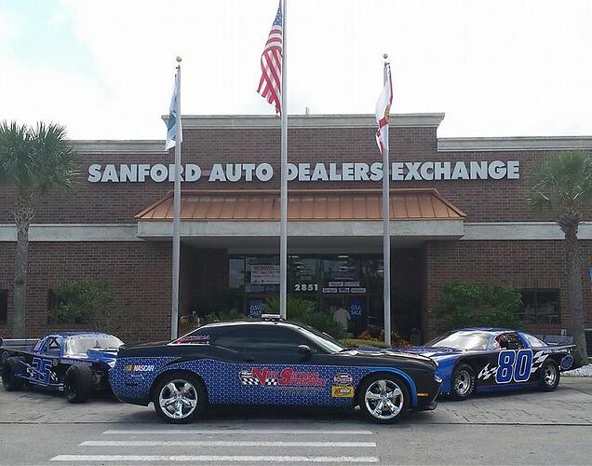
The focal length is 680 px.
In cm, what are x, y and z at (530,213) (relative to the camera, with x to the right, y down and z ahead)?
(768, -63, 2241)

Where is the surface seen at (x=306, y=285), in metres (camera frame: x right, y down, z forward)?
(0.38, 1.86, 24.12)

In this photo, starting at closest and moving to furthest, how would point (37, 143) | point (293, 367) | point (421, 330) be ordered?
point (293, 367) < point (37, 143) < point (421, 330)

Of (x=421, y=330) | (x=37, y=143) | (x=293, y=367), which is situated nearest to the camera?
(x=293, y=367)

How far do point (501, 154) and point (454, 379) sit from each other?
12.3m

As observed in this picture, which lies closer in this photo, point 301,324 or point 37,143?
point 301,324

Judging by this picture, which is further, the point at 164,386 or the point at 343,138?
the point at 343,138

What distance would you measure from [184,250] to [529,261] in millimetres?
11303

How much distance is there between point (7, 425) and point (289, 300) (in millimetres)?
9662

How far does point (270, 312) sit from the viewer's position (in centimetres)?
1944

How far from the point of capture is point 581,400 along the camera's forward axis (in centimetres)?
1284

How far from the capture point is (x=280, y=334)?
10.4 meters

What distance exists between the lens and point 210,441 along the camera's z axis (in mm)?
8789

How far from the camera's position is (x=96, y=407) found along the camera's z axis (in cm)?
1209

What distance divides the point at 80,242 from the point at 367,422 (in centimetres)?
1533

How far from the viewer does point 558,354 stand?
46.8 ft

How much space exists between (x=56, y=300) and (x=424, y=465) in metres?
17.9

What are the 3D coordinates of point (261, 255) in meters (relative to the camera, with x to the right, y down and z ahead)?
(-1.25, 0.81, 24.36)

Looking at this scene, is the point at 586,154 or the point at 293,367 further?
the point at 586,154

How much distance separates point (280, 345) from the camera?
10258 mm

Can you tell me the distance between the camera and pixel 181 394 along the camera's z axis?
33.0 ft

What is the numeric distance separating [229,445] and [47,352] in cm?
679

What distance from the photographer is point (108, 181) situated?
23.3 metres
